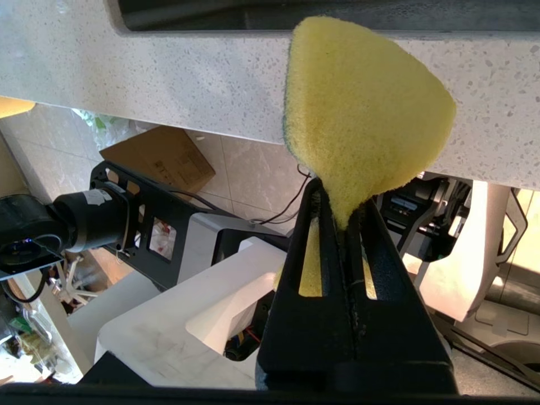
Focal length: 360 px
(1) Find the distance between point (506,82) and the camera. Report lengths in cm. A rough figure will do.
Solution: Roughly 22 cm from the viewpoint.
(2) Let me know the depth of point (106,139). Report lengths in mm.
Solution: About 2043 mm from the camera.
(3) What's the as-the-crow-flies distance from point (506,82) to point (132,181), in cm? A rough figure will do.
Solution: Around 52 cm.
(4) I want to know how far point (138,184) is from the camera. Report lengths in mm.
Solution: Roughly 578 mm.
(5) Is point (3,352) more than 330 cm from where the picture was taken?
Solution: no
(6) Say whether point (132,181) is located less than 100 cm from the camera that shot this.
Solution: yes
